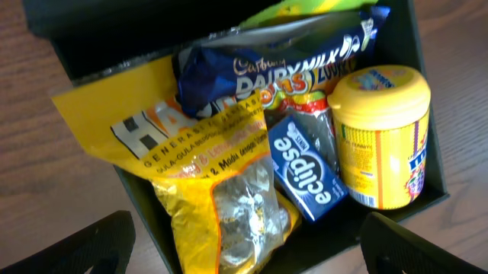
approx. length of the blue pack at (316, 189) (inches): 3
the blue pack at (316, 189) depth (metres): 0.18
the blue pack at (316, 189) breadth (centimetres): 4
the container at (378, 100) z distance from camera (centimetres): 14
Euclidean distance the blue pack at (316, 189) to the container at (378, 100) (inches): 3
